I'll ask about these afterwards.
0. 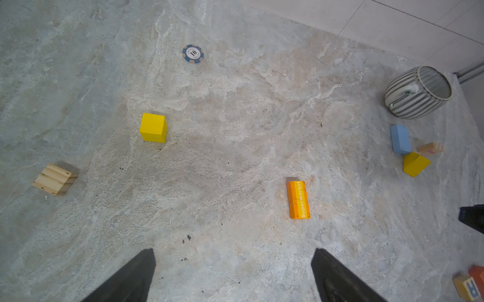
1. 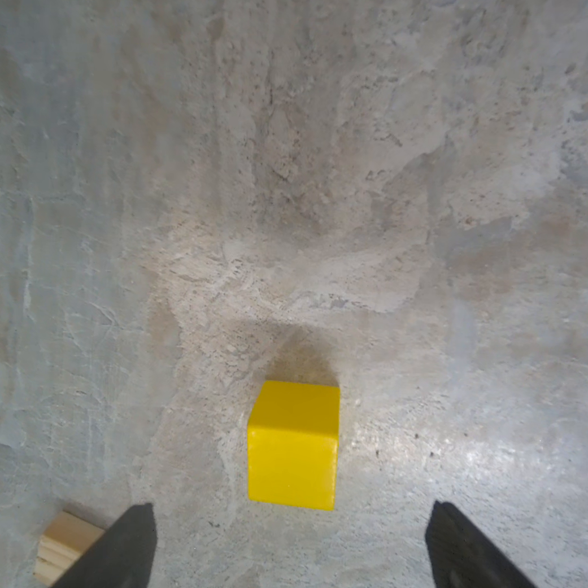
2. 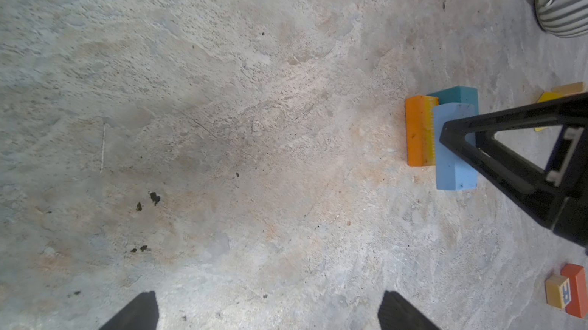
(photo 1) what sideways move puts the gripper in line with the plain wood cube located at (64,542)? 4.1 in left
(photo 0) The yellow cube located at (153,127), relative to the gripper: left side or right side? Left
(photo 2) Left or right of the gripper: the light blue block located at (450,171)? Right
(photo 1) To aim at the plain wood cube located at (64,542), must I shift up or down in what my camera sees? Down
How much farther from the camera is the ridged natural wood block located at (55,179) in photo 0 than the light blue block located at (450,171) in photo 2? 1.1 in
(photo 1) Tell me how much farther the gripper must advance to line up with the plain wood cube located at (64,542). 2.0 in
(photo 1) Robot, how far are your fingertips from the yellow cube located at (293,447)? 1.2 in
